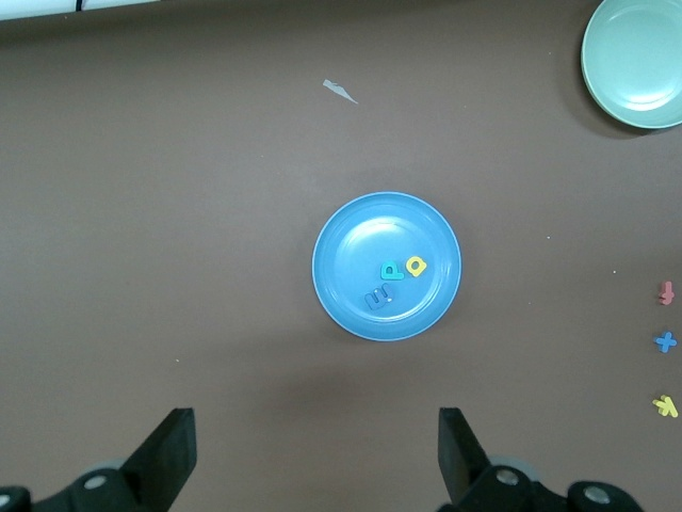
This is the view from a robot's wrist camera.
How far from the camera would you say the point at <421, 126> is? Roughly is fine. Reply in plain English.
In this image, the depth of the point at <421, 126> is roughly 562 mm.
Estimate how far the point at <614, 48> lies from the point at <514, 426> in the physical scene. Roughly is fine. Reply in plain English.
The point at <514, 426> and the point at <614, 48> sit about 542 mm from each other.
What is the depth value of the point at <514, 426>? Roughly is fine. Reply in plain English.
Relative to the camera, the point at <514, 426> sits at a depth of 583 mm.
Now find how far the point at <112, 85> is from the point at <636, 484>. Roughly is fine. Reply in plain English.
The actual distance between the point at <636, 484> and the point at <112, 85> is close to 921 mm.
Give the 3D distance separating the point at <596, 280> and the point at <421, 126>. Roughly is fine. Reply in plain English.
From the point at <596, 280> to the point at <421, 126> it is 327 mm.
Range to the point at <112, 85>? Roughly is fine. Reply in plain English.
Seen from the camera, the point at <112, 85> lies at a depth of 547 mm.
